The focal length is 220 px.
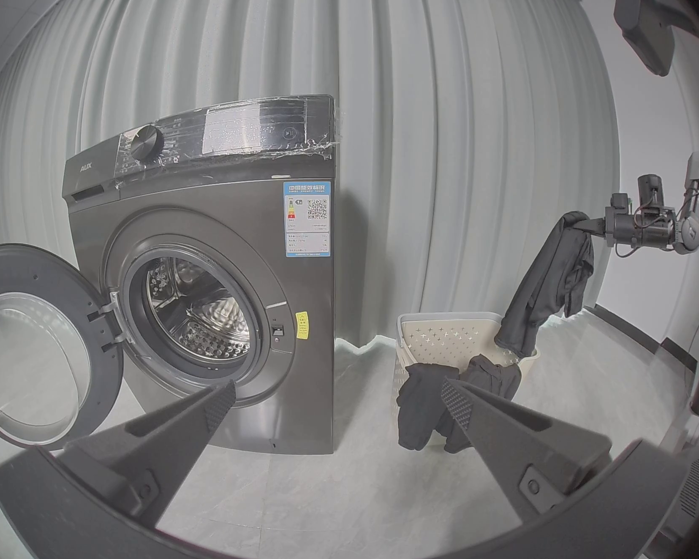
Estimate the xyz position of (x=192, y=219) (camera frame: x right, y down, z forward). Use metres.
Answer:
(-0.251, -0.096, 0.294)

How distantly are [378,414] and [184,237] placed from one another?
2.557ft

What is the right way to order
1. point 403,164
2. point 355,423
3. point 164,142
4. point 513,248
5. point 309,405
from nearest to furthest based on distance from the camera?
1. point 164,142
2. point 309,405
3. point 355,423
4. point 403,164
5. point 513,248

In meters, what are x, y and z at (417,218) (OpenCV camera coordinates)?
(0.284, -0.250, 0.878)

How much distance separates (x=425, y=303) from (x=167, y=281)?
110.4cm

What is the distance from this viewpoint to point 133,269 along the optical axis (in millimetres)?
305

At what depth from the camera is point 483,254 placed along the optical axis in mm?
973

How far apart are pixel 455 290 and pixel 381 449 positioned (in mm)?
786

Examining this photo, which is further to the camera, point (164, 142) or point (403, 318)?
point (403, 318)

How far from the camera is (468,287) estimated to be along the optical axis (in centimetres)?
104.6

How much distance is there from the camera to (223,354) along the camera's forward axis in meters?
0.505

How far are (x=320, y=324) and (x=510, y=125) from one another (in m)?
1.218

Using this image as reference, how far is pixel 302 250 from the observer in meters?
0.324

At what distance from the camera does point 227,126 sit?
0.244 m

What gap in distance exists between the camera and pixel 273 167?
274 mm

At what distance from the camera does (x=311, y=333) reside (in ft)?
1.239

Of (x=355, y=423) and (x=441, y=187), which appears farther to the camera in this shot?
(x=441, y=187)

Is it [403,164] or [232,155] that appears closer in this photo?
[232,155]

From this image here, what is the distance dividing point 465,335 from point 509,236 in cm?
65.0

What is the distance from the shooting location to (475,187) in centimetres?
89.7

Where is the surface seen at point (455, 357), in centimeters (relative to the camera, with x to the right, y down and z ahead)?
(38.6, 28.3, 73.8)

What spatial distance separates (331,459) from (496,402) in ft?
2.260

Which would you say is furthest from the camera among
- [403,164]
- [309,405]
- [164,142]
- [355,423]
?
[403,164]
